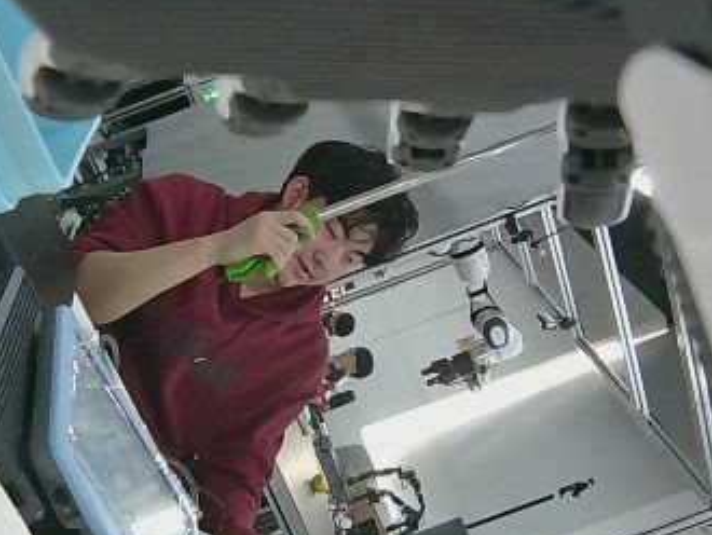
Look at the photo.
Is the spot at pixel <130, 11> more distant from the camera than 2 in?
yes
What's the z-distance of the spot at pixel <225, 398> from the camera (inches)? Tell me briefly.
I'd say 66.7 in.
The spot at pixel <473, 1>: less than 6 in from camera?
yes
